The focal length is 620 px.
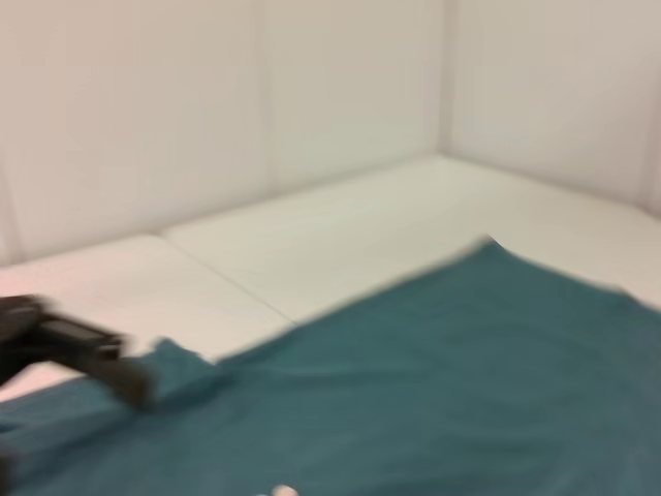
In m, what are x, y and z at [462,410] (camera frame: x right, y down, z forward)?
(0.103, 0.132, 0.516)

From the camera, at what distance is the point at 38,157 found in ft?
2.53

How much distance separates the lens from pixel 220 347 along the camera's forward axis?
61.0 centimetres

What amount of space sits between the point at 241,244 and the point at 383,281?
0.21 m

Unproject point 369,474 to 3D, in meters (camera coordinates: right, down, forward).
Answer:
(0.023, 0.161, 0.451)

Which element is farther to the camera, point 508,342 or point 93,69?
point 93,69

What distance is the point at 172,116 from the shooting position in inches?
33.84

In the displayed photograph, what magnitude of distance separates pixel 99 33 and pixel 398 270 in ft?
1.50

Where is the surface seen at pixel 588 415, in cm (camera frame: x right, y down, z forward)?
(20.3, 13.4, 51.1)

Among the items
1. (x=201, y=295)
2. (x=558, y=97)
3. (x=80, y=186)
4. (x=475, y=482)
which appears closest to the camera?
(x=475, y=482)

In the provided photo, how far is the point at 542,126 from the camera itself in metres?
1.02

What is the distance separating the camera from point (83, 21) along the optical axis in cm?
74.4

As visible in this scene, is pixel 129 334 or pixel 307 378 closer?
pixel 307 378

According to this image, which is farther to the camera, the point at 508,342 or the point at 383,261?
the point at 383,261

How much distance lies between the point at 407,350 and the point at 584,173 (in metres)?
0.55

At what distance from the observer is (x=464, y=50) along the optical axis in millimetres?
1087

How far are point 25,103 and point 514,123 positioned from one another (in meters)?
0.74

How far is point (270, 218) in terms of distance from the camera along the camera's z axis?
2.981ft

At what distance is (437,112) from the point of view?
117.9 centimetres

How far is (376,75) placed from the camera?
1058mm

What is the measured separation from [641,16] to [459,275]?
443 millimetres

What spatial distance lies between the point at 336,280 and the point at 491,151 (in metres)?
0.52

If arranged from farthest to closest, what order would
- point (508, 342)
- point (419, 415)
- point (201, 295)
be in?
1. point (201, 295)
2. point (508, 342)
3. point (419, 415)
